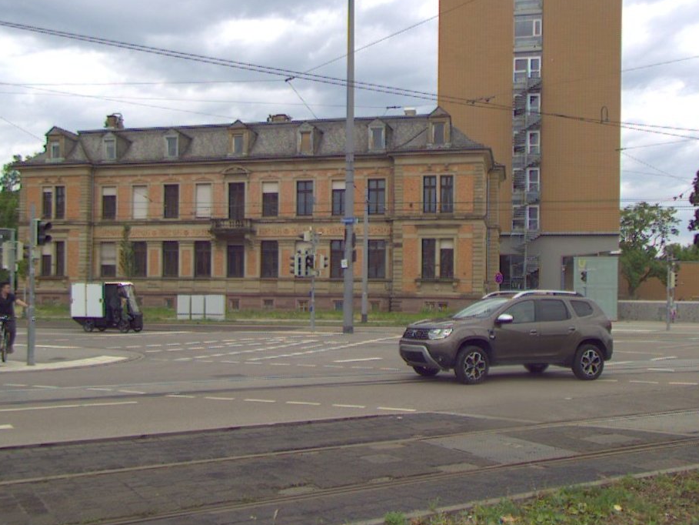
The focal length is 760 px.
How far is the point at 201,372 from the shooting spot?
45.1 ft

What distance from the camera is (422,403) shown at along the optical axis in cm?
980

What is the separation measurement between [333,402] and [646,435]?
12.5 feet

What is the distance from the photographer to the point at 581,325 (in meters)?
15.0

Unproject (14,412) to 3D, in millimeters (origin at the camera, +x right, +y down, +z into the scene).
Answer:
(-3999, 1716, 8847)

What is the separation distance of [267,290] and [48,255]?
1772 centimetres

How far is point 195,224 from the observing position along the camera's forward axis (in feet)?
183

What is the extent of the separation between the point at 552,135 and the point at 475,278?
1255 inches

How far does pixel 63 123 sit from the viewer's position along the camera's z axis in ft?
195

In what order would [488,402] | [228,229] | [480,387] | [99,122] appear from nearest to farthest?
[488,402]
[480,387]
[228,229]
[99,122]

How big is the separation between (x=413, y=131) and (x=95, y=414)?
151 ft

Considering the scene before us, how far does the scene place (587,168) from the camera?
250ft

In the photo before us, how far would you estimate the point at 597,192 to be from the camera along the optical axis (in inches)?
2992

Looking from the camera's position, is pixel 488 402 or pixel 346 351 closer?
pixel 488 402

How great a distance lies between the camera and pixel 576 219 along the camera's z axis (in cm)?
7633

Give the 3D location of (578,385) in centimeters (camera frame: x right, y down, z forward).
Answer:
(374, 193, 1251)

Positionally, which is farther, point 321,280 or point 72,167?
point 72,167

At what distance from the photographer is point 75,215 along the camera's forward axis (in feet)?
187

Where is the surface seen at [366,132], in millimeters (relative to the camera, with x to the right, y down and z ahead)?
(1159, -8687, 53404)

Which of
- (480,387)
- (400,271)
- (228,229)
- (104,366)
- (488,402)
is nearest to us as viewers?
(488,402)

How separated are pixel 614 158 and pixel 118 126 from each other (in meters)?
47.1

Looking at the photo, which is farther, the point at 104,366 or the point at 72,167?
the point at 72,167

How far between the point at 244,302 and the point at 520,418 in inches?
1758
